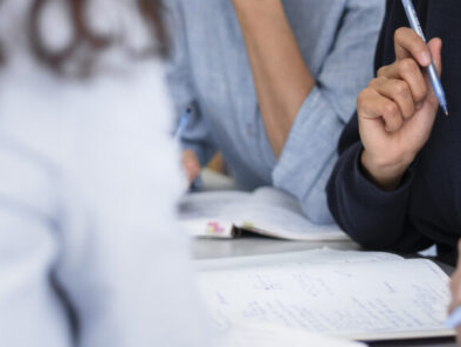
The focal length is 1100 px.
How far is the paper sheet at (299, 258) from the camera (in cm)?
126.9
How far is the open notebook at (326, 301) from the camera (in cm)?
109.3
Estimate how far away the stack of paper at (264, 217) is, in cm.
146.2
